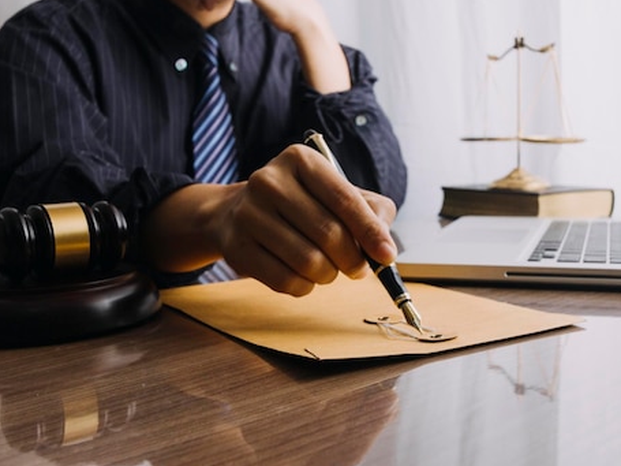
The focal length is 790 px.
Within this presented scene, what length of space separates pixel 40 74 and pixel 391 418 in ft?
2.43

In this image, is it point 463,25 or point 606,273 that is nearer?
point 606,273

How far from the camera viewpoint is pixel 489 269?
71 centimetres

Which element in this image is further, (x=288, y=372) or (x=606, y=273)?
(x=606, y=273)

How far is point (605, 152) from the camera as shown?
4.33 feet

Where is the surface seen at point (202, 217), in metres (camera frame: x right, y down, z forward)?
(-0.09, -0.01, 0.70)

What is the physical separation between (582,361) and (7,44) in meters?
0.81

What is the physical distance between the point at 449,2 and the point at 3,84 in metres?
0.83

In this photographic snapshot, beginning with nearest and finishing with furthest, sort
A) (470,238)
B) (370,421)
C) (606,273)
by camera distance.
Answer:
1. (370,421)
2. (606,273)
3. (470,238)

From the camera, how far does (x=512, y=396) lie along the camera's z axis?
1.36 ft

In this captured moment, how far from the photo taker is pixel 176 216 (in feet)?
2.38

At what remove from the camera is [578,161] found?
4.41 ft

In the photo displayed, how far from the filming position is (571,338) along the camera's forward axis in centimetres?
53

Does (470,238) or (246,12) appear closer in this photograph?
(470,238)

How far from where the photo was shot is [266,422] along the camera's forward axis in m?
0.38

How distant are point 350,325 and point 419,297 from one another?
0.38 ft

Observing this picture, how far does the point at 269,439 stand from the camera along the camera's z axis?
36cm

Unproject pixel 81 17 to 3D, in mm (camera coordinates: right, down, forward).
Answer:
(-308, -291, 1086)

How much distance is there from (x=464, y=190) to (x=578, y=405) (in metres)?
0.87

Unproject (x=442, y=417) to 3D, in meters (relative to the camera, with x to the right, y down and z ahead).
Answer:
(0.07, 0.09, 0.39)

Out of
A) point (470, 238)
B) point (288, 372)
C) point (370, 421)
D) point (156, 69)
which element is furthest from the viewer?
point (156, 69)

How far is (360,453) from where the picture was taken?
0.35 meters

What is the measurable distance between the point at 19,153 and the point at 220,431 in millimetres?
608
